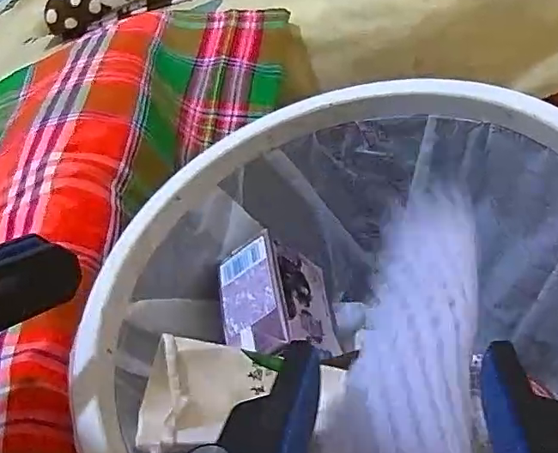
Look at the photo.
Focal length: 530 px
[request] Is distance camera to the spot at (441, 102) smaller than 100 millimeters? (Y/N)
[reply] N.
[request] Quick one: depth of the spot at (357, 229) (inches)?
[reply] Roughly 12.5 inches.
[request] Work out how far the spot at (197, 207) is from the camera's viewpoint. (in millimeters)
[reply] Roughly 271 millimeters.
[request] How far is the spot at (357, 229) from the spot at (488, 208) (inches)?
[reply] Roughly 3.3 inches.
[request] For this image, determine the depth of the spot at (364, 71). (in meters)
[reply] Roughly 0.563 meters.
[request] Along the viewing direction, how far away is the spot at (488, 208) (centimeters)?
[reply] Roughly 26.1 centimeters.
